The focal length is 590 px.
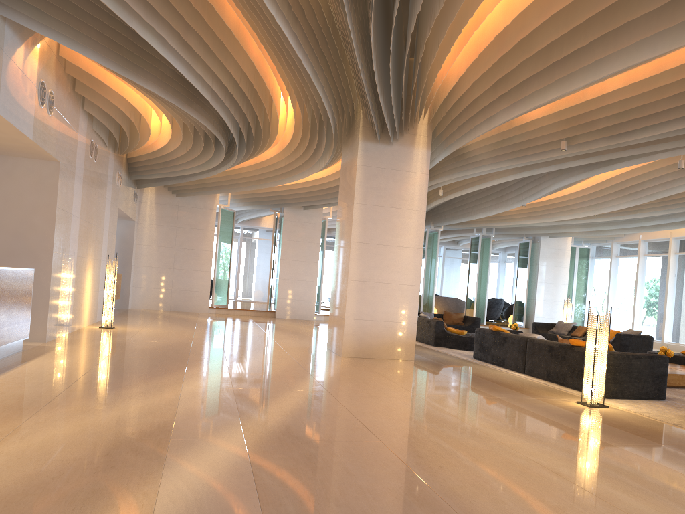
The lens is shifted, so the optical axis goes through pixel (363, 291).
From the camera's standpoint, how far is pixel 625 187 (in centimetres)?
1279

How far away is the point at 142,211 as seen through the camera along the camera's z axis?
711 inches

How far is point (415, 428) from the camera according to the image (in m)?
4.92

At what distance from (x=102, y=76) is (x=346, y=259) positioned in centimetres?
461

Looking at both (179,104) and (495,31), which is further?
(179,104)

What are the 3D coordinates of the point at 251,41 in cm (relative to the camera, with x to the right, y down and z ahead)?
(-141, -314, 746)

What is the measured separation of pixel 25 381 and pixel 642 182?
1174cm

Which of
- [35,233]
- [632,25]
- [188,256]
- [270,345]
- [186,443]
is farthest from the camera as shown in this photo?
[188,256]

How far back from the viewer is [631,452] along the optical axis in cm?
468

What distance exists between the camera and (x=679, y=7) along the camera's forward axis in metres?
5.03

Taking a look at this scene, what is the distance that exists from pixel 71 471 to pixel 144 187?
1489cm

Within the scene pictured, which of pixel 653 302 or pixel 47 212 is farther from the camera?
pixel 653 302

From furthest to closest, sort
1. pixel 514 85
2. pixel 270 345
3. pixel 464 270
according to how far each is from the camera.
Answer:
pixel 464 270 > pixel 270 345 > pixel 514 85

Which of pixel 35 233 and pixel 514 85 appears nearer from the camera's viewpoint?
pixel 514 85

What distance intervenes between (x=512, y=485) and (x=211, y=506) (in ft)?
5.91

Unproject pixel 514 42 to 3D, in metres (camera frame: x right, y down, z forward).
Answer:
(1.61, -2.65, 6.32)

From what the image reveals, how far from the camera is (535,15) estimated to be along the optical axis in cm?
589

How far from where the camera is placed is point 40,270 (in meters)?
8.49

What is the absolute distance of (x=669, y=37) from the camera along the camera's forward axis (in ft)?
17.7

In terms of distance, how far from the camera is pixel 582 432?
528cm

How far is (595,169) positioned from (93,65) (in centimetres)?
845

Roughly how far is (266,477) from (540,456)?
2.08m

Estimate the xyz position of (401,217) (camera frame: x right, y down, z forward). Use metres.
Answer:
(0.64, -1.23, 9.82)
